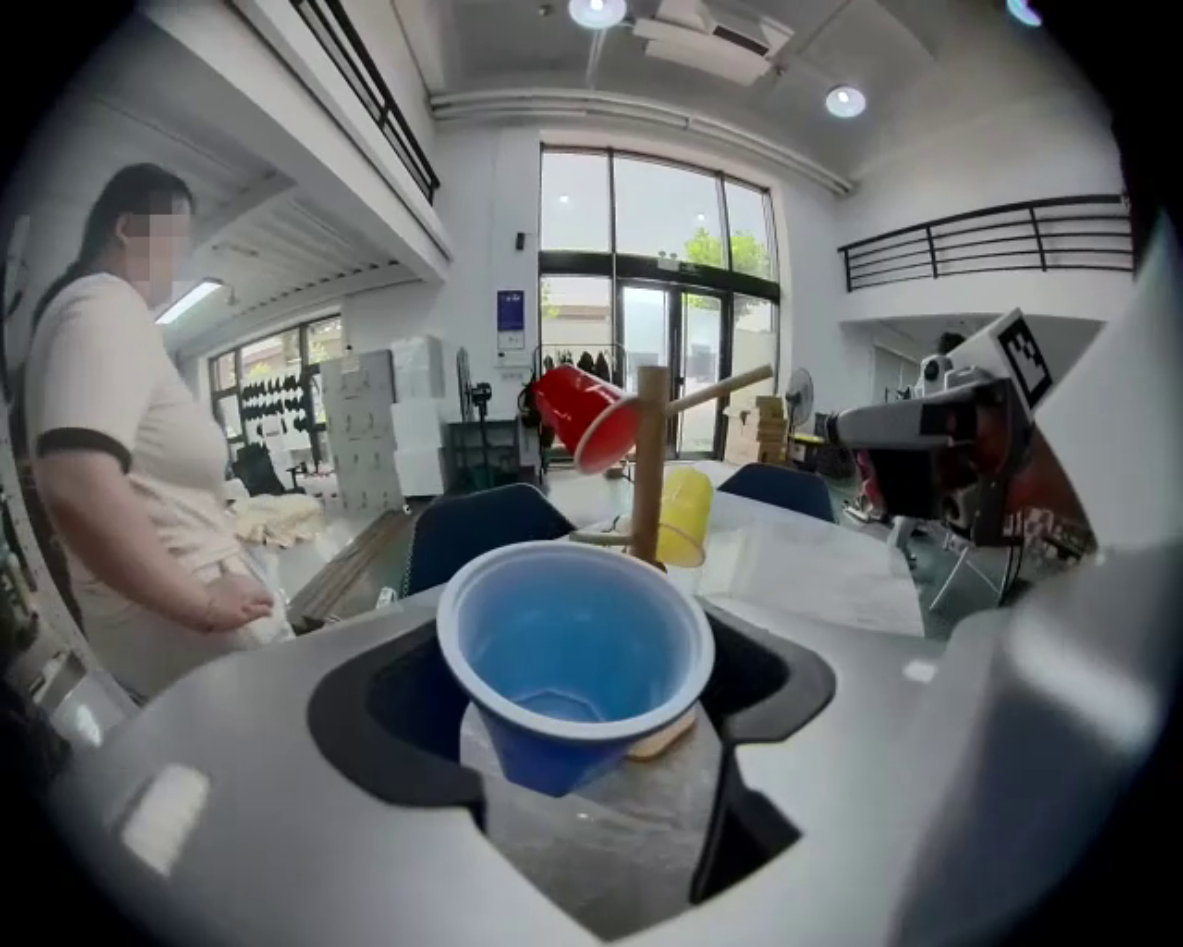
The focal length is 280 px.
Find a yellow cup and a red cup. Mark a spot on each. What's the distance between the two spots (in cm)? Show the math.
Yellow cup: at (688, 491), depth ≈ 23.5 cm
Red cup: at (588, 413), depth ≈ 19.2 cm
Offset in the image plane ≈ 10.7 cm
Depth offset = 23.5 - 19.2 = 4.3 cm
Straight-line distance = √(offset in the image plane² + depth offset²) = √(10.7² + 4.3²) = 11.5 cm
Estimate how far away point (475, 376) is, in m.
2.99
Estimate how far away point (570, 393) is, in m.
0.21
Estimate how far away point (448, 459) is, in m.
2.89
